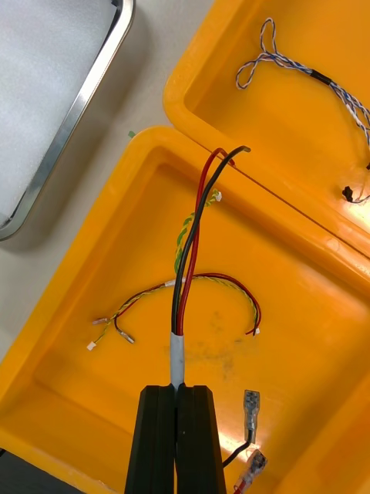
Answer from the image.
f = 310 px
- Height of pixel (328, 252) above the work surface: 8.5 centimeters.
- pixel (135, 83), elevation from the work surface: 0.0 centimeters.
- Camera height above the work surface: 30.3 centimeters.
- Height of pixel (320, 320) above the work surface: 2.8 centimeters.
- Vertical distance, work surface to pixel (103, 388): 1.5 centimeters.
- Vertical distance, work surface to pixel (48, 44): 0.0 centimeters.
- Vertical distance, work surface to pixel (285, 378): 2.9 centimeters.
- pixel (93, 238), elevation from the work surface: 7.1 centimeters.
